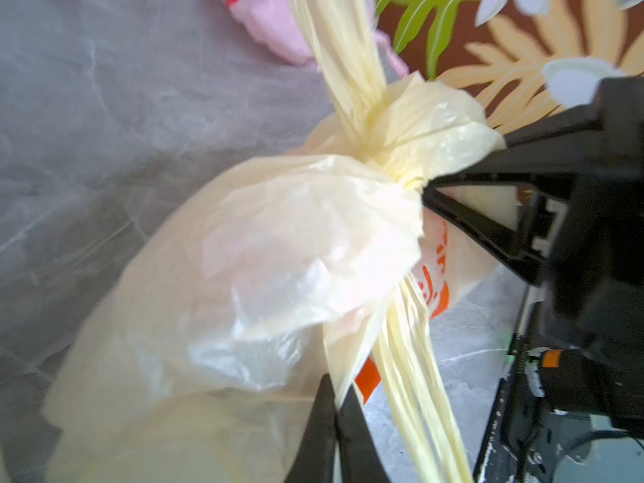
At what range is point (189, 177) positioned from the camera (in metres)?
0.254

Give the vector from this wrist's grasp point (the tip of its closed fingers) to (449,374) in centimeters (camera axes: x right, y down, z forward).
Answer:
(13.5, 8.6, 19.4)

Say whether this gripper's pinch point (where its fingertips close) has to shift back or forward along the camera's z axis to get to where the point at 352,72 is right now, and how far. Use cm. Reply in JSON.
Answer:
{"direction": "forward", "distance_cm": 3.3}

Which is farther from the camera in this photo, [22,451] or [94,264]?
[94,264]

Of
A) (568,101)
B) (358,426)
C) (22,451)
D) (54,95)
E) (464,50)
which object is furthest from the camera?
(464,50)

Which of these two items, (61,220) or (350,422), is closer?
(350,422)

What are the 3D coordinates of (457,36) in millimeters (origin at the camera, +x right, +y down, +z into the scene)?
(229, -321, 440)

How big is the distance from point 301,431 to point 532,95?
0.547m

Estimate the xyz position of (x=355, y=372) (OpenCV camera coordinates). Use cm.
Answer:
(1.1, 4.0, 8.8)

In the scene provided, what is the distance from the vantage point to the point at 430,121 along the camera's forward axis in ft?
0.360

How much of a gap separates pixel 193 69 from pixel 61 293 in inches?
9.20

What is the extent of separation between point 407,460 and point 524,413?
0.165m

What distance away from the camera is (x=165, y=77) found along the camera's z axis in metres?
0.279

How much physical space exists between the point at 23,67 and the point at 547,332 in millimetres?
398

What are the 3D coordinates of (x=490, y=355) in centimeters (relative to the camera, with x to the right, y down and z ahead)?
(20.6, 13.0, 32.3)

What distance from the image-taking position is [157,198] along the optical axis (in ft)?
0.777

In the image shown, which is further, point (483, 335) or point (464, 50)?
point (464, 50)

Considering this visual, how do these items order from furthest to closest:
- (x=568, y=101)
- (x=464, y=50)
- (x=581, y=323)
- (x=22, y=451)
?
(x=464, y=50), (x=568, y=101), (x=22, y=451), (x=581, y=323)

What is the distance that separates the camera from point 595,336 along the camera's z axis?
94mm

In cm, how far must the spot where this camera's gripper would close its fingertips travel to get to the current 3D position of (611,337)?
9.9

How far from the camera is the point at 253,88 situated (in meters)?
0.319

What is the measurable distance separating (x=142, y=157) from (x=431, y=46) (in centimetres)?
49.5

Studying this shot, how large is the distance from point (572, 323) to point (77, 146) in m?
0.335

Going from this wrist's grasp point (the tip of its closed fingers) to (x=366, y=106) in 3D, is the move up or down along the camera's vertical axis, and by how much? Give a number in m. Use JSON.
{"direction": "up", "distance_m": 0.112}

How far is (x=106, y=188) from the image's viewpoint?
0.225 m

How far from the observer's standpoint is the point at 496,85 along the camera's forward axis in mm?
441

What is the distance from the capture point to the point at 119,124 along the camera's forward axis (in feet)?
0.807
